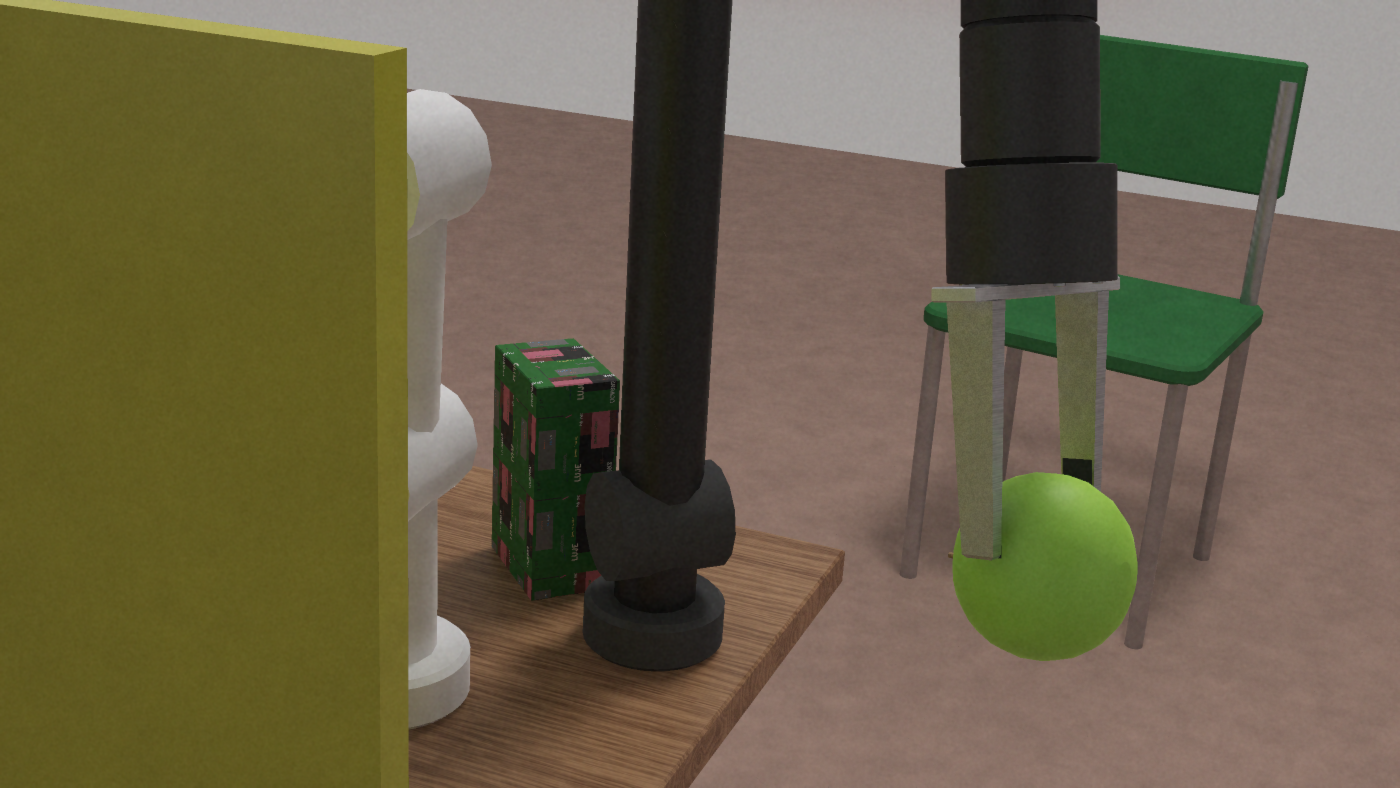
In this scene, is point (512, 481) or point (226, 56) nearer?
point (226, 56)

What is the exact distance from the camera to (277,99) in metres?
0.55

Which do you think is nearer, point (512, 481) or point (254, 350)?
point (254, 350)

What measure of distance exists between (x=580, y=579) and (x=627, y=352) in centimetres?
21.5

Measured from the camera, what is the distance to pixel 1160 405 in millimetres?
3559

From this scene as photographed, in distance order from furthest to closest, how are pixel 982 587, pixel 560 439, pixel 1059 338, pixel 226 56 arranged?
pixel 560 439 → pixel 1059 338 → pixel 982 587 → pixel 226 56

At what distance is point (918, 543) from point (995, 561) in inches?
80.05

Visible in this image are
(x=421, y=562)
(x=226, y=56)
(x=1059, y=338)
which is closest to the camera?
(x=226, y=56)

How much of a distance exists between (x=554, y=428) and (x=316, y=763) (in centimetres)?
52.3

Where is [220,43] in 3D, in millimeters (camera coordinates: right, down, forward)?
(-160, -117, 555)

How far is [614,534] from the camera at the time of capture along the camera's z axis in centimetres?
108.4

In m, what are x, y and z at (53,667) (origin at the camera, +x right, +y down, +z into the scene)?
(-0.265, 0.112, 0.681)

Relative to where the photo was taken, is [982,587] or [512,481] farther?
[512,481]

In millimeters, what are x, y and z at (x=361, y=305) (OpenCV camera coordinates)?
(-116, -30, 567)

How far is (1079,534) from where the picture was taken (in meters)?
0.68

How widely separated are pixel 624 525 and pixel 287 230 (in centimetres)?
52.7

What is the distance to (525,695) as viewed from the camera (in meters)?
1.07

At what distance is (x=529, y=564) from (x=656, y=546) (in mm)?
142

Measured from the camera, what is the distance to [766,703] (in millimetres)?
2327

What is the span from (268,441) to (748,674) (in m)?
0.57

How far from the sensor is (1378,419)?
11.678 ft

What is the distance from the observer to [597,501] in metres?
1.11

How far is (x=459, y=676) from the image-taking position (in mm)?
1039
